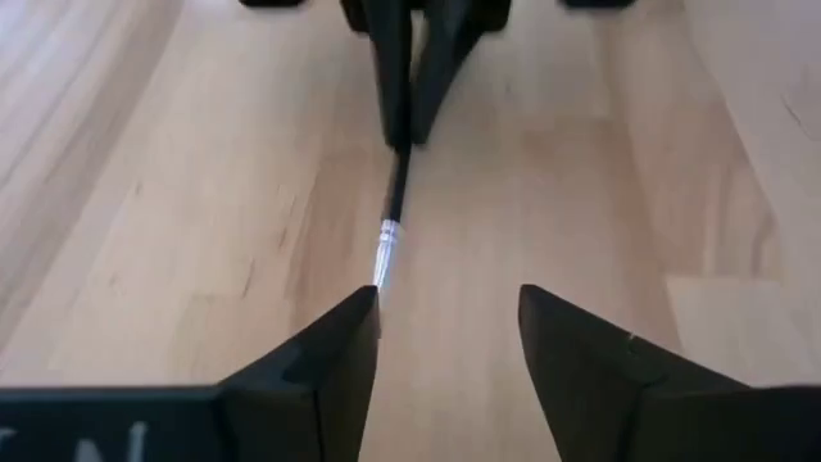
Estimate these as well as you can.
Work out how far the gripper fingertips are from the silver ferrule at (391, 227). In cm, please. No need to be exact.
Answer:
~7 cm
